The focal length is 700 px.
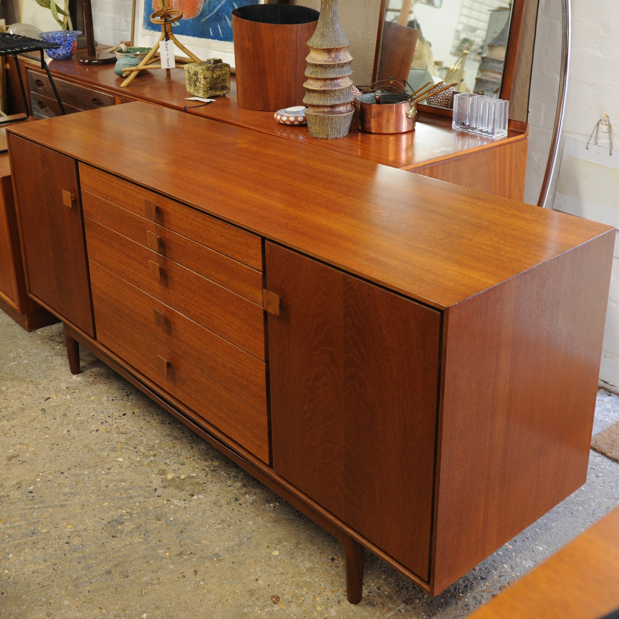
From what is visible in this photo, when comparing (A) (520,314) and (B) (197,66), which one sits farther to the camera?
(B) (197,66)

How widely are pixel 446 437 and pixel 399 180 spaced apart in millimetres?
727

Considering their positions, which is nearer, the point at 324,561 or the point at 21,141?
the point at 324,561

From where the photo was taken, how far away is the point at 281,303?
4.61 feet

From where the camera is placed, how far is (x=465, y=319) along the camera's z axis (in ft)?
3.63

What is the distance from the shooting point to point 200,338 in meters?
1.69

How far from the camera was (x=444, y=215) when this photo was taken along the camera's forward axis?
4.75ft

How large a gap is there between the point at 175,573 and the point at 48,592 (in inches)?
11.1

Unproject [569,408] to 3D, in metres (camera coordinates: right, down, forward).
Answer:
(0.52, 0.20, 1.41)

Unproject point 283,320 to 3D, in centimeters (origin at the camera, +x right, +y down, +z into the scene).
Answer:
(-5, 2, 141)

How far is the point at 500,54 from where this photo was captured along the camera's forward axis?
201 centimetres

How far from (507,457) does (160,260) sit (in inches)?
37.1

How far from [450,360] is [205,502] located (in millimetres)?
990

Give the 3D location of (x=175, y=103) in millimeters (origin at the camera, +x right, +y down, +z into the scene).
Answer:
(-470, -719, 2457)

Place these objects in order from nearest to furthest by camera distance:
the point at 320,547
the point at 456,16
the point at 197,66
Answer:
the point at 320,547
the point at 456,16
the point at 197,66

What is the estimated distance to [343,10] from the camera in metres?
2.50

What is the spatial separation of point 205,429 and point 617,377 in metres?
1.31

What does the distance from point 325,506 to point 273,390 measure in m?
0.27

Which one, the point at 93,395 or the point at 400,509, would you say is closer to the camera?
the point at 400,509

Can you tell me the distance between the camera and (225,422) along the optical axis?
1.71m

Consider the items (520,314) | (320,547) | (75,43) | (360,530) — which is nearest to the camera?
(520,314)

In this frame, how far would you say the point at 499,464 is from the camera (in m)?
1.30

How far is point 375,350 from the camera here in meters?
1.23
